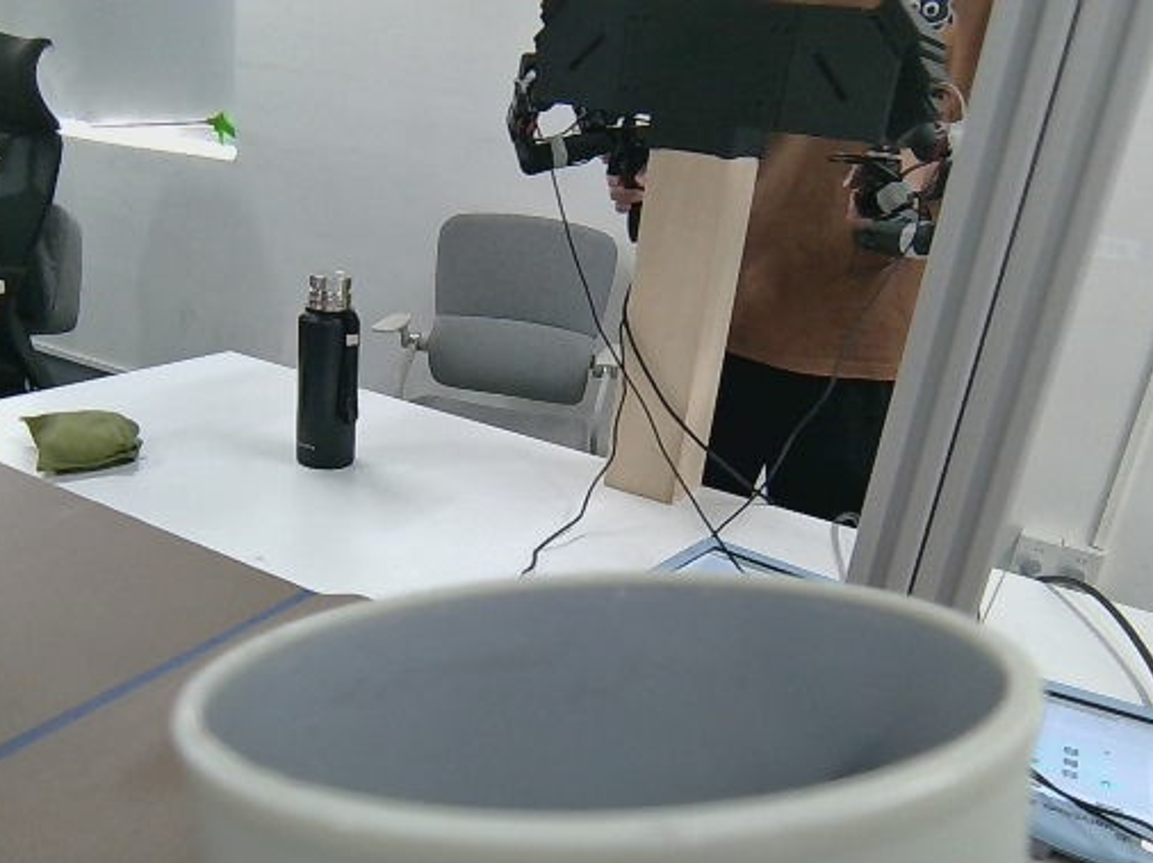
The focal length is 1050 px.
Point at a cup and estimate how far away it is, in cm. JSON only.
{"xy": [668, 832], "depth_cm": 8.1}
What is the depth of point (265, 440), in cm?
133.9
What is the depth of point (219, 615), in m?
0.722
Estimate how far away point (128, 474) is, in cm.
119.7
